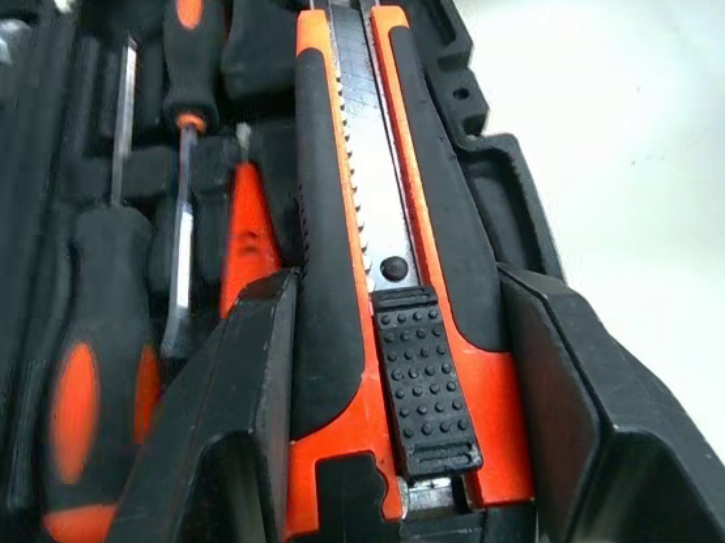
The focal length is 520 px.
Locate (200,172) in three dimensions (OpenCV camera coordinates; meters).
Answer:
(-0.051, -0.031, 0.161)

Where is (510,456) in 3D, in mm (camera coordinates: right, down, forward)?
(22, 28, 80)

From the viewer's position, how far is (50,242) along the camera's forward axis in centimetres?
15.2

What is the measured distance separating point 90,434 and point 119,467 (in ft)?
0.037

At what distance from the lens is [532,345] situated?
3.14 inches

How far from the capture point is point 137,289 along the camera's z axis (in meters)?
0.145

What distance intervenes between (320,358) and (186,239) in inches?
3.24

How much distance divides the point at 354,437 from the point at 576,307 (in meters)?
0.039

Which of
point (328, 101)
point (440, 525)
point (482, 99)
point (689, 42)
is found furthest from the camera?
point (689, 42)

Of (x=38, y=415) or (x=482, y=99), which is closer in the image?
(x=38, y=415)

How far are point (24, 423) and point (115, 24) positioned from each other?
0.162m

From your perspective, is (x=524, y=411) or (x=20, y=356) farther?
(x=20, y=356)

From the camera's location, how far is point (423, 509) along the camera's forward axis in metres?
0.079

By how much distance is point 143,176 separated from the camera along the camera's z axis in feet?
0.532

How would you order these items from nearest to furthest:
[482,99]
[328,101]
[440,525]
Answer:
[440,525] → [328,101] → [482,99]

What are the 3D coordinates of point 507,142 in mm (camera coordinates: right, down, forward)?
(42, -37, 149)

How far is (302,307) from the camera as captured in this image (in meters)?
0.095

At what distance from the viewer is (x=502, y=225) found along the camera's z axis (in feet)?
0.467

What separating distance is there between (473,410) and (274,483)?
0.110 ft

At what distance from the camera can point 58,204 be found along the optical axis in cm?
15.8

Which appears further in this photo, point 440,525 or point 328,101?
point 328,101

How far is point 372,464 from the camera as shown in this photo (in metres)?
0.078
